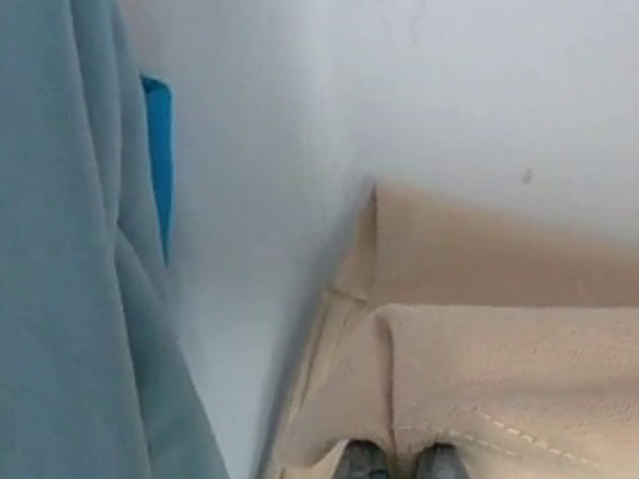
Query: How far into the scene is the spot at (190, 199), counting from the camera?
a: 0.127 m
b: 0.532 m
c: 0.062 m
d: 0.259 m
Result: d: 0.259 m
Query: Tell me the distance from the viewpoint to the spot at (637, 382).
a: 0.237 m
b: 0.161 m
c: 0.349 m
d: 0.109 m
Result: b: 0.161 m
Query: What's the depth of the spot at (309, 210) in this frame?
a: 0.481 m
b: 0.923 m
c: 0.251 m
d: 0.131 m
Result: c: 0.251 m
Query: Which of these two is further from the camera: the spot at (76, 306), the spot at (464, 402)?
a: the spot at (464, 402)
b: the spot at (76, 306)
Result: b: the spot at (76, 306)
